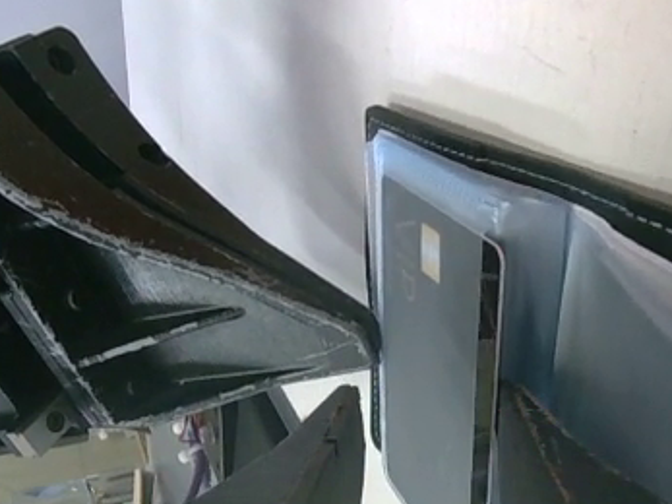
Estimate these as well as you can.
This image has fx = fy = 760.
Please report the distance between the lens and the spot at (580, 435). 5.1 inches
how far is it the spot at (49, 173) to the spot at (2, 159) 0.4 inches
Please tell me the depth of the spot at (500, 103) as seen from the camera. 6.1 inches
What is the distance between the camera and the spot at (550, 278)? 5.1 inches
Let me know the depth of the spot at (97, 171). 8.1 inches
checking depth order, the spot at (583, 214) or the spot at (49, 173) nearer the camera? the spot at (583, 214)
